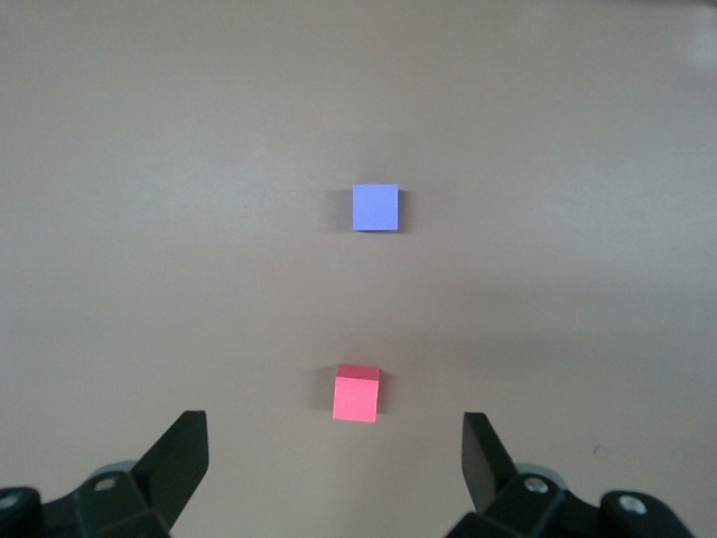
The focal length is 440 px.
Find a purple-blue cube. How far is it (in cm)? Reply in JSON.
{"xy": [374, 198], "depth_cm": 58.1}
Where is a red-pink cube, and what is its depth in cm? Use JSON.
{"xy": [356, 381], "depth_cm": 61.0}
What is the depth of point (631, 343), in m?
0.65
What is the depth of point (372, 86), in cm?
62.5
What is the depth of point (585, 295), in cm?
64.6
